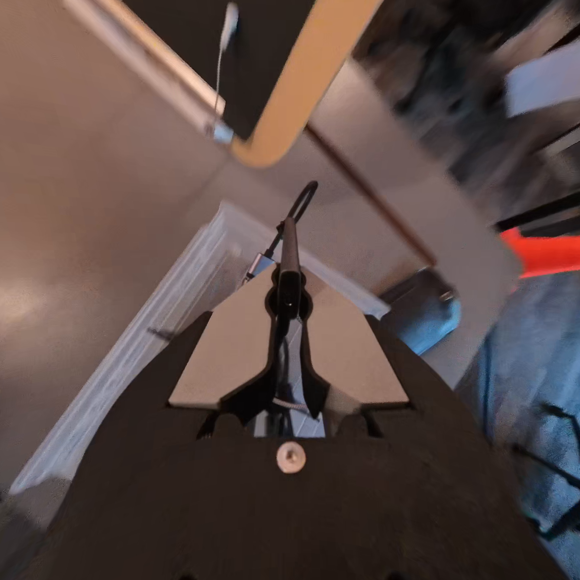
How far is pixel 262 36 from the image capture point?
21.3cm

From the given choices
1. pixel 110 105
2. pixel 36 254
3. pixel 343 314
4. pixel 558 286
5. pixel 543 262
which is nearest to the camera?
pixel 343 314

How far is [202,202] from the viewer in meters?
0.339

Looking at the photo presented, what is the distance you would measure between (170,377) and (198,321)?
0.081 ft

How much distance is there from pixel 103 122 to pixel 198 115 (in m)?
0.165

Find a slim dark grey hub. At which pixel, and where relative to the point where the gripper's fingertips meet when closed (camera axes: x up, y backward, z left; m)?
[289,248], offset (0.007, 0.029, 0.000)

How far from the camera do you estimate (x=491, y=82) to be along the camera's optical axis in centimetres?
173.9

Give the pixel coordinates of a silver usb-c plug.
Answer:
[259, 263]

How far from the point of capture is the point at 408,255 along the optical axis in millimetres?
415

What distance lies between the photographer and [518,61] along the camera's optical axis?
185.8 centimetres

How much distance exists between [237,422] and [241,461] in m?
0.011

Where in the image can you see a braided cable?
(290, 407)

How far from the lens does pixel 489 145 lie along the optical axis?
5.385ft

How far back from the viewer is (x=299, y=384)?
1.083 feet

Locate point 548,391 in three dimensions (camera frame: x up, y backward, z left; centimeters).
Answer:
(-60.7, -145.3, -154.5)

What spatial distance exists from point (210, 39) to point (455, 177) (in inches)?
69.57

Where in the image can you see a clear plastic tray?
(175, 301)

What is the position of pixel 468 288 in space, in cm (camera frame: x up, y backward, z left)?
(0.4, -43.7, -32.1)

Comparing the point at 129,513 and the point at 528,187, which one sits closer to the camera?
the point at 129,513

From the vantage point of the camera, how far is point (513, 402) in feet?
4.514

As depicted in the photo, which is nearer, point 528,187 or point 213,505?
point 213,505
